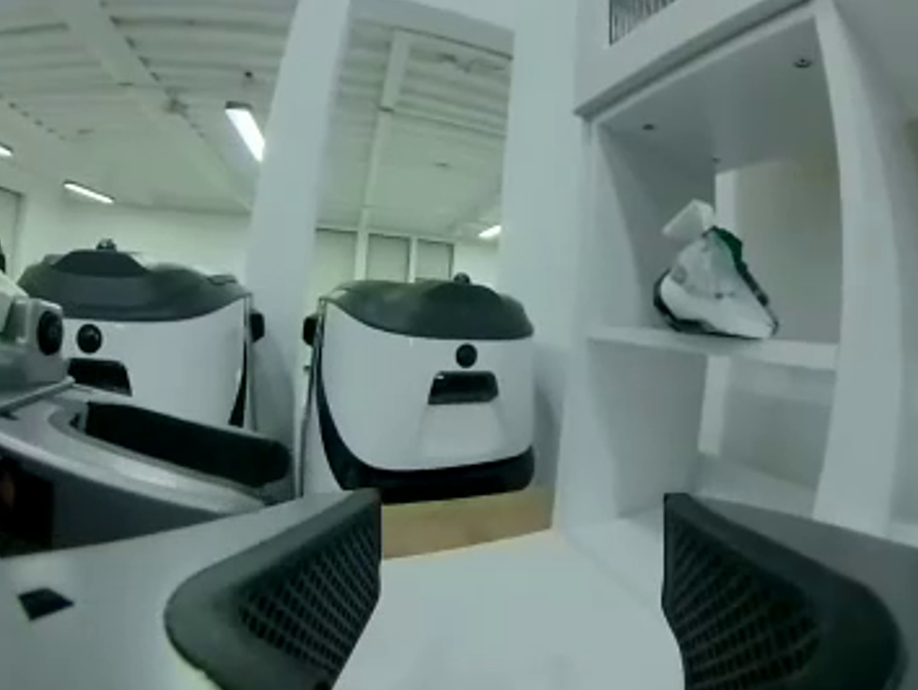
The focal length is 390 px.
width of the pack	2.8 inches
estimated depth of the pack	10.1 inches
